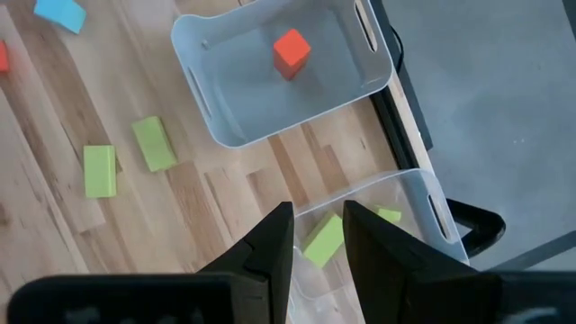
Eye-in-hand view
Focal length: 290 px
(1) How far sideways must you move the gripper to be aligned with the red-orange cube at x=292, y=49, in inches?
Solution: Left: 0.5 in.
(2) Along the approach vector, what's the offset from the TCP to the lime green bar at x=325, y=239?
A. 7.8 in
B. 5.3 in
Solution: A.
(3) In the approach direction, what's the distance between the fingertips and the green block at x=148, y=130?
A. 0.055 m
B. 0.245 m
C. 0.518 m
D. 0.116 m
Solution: B.
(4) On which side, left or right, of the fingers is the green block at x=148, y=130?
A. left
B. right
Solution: A.
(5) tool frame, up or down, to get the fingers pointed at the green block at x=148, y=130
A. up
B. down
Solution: B.
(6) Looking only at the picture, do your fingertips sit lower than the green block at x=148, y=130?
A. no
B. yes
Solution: B.
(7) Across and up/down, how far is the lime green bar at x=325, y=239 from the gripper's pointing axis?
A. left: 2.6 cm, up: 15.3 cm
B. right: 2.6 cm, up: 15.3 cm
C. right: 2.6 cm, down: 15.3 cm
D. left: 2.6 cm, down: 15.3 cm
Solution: C.
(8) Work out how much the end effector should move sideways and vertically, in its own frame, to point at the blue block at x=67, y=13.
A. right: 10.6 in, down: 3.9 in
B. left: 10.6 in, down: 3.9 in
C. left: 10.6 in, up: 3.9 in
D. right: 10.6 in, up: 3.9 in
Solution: C.
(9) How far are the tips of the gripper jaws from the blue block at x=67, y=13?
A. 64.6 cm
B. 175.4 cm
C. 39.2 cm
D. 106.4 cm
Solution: C.
